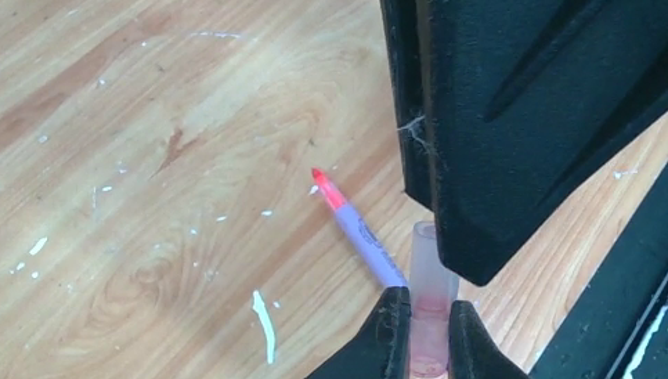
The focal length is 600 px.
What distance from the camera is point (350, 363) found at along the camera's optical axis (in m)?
0.10

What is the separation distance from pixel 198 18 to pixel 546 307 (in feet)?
0.78

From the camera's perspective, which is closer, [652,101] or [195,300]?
[652,101]

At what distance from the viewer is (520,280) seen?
0.28 m

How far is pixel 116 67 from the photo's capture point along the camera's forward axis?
32.9 centimetres

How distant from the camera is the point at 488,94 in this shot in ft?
0.34

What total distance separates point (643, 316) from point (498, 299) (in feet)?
0.30

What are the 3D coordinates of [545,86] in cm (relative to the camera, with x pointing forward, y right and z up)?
(10.3, 3.7, 1.8)

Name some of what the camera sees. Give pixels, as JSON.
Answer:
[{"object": "translucent pinkish pen cap", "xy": [429, 260]}]

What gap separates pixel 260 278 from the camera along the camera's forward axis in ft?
0.93

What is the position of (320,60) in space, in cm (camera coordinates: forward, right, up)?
(33.5, -0.6, 6.9)

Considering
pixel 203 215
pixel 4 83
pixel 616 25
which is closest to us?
pixel 616 25

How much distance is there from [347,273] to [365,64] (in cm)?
11.9

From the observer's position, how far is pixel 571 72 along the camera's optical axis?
0.10 metres

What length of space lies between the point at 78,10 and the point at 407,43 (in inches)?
10.10

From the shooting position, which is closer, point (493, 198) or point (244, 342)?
point (493, 198)

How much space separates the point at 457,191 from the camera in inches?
4.30

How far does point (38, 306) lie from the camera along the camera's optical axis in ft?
0.91
